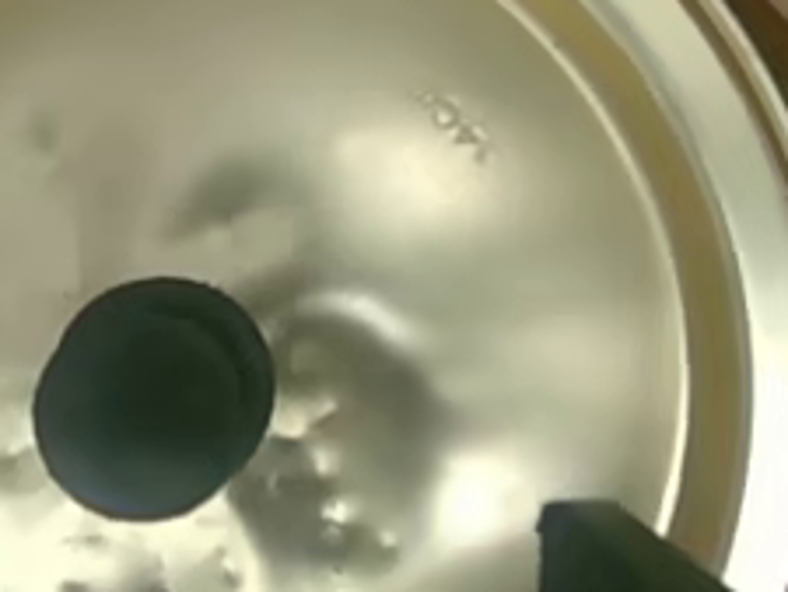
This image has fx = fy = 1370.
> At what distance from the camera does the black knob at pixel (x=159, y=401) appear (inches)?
6 inches
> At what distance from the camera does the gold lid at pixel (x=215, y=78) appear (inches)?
7 inches
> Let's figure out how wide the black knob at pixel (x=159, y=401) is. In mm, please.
31 millimeters
